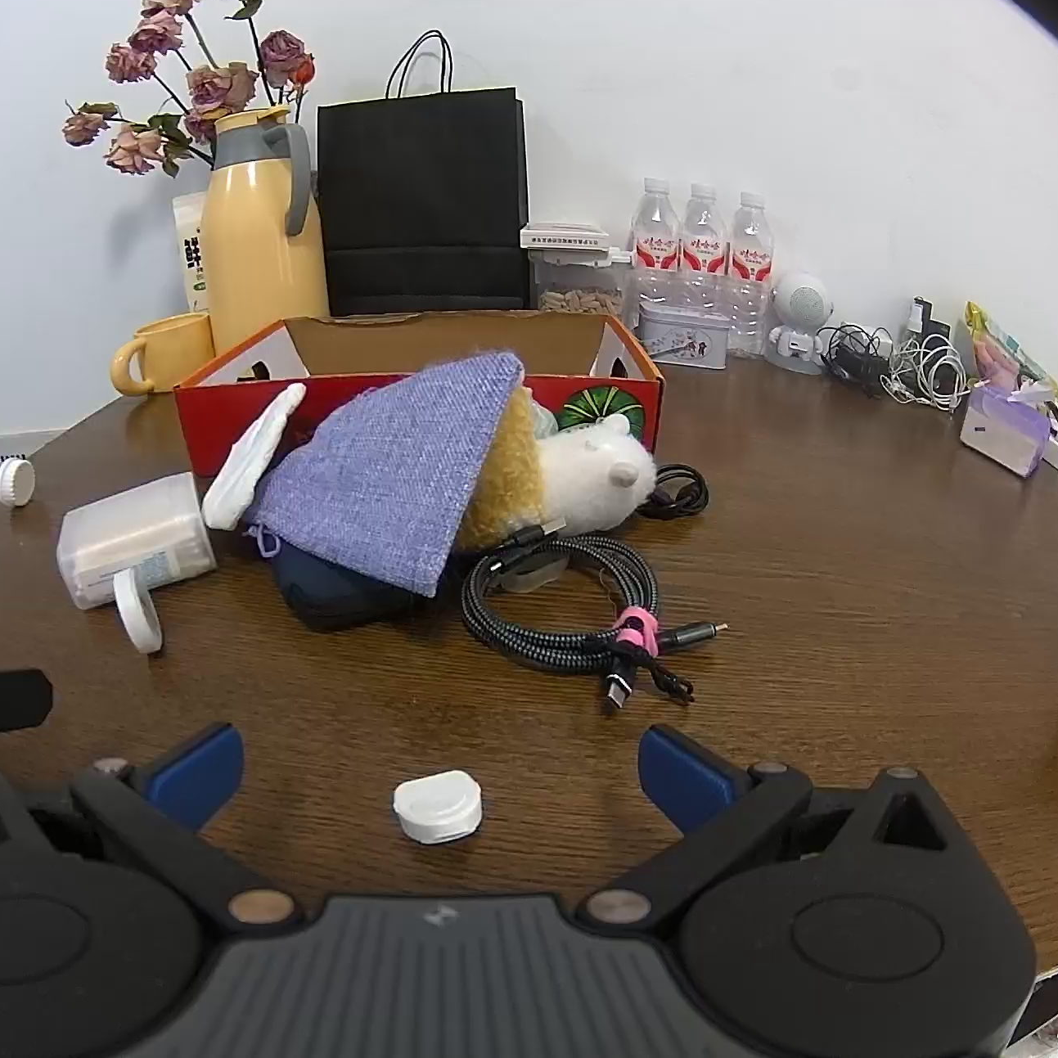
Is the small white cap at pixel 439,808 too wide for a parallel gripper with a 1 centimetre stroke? Yes.
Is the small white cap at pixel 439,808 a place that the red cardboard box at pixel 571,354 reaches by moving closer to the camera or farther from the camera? closer
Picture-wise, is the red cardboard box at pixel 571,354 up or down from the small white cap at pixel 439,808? up
